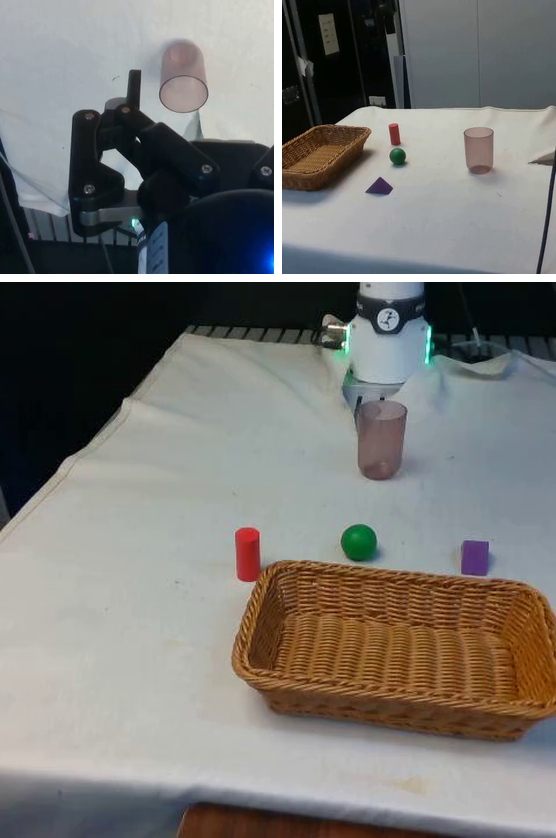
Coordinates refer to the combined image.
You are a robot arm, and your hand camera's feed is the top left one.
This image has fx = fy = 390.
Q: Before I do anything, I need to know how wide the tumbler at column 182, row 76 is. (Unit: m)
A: 0.062m
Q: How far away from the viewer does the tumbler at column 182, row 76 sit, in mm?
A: 537mm
